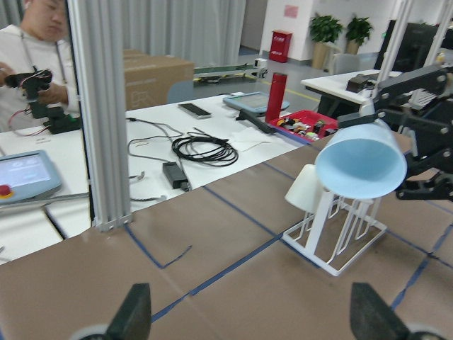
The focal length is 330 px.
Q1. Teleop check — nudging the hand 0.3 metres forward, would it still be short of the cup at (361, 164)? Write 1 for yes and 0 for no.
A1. 0

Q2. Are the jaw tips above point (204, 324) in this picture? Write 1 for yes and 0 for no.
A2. 1.

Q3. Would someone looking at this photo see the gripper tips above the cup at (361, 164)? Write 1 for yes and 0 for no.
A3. 0.

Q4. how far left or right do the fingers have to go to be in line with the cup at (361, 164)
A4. Right: 147 millimetres.

